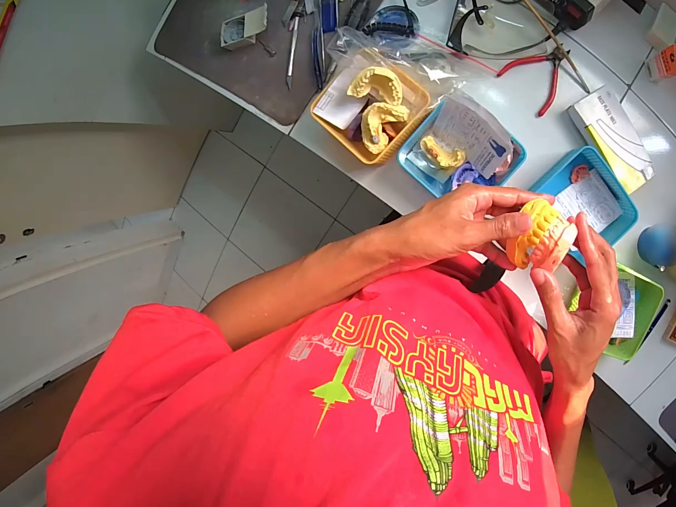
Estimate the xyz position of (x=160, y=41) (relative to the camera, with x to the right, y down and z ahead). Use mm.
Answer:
(-426, -497, 612)

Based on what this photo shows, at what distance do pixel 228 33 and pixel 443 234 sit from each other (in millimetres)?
551

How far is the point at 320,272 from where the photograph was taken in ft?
1.01

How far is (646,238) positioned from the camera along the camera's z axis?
0.37 metres

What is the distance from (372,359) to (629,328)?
16.95 inches

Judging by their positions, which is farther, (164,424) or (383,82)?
(383,82)

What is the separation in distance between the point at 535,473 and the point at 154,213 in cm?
214.8

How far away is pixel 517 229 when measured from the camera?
9.86 inches

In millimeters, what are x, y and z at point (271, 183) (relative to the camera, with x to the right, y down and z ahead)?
(-295, -310, 1485)

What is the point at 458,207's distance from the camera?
274 mm

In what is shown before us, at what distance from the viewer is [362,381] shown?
0.675 feet

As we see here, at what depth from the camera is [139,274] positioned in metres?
1.61

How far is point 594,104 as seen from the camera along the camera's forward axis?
34.3 cm

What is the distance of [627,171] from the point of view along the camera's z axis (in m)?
0.35

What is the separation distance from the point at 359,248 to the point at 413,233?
0.05m

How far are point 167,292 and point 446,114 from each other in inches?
75.40

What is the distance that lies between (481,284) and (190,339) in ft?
0.98

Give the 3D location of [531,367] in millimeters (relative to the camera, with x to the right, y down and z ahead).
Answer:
(205, 121, 310)

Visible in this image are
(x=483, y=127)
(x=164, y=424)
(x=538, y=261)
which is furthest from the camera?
(x=483, y=127)

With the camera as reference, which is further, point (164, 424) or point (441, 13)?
point (441, 13)

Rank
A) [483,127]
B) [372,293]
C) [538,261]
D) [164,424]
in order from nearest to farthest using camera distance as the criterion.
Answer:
[164,424], [538,261], [372,293], [483,127]

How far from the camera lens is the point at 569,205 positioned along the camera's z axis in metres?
0.41

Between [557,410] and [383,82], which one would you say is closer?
[557,410]
